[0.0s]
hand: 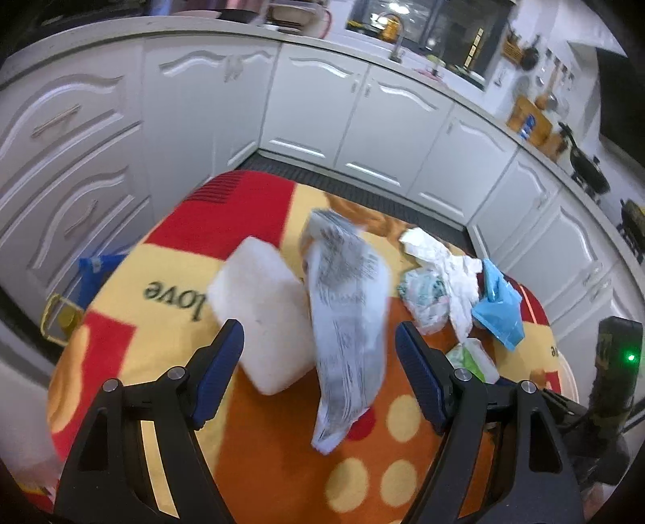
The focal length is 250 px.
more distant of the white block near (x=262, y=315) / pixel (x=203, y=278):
pixel (x=203, y=278)
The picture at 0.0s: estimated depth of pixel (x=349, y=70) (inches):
36.7
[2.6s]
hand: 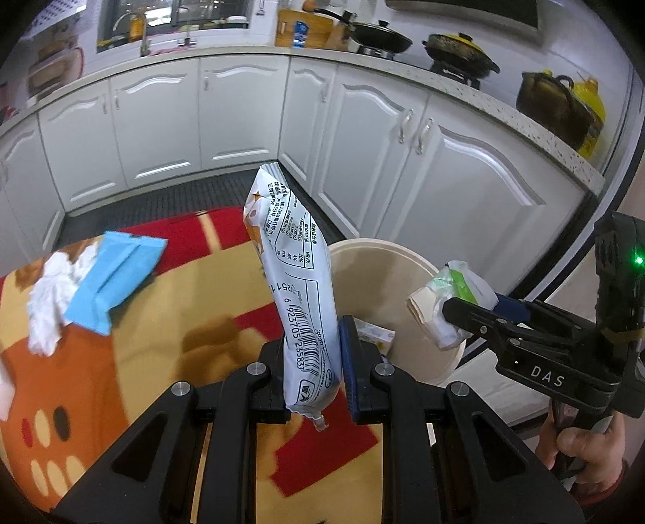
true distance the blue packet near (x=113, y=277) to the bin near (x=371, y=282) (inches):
16.8
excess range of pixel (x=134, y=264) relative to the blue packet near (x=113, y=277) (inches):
1.0
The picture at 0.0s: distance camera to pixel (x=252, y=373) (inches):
5.5
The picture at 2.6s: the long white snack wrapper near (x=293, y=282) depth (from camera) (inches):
3.7
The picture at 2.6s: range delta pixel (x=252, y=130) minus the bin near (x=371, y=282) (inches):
29.5
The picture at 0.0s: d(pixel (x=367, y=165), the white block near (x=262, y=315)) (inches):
52.6
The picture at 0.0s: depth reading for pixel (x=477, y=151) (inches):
41.8
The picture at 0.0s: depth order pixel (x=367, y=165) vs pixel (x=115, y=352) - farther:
pixel (x=367, y=165)
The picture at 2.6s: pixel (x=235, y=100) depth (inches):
40.9
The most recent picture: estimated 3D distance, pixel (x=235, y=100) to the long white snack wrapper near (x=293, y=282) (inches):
52.7
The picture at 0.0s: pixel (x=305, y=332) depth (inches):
5.6
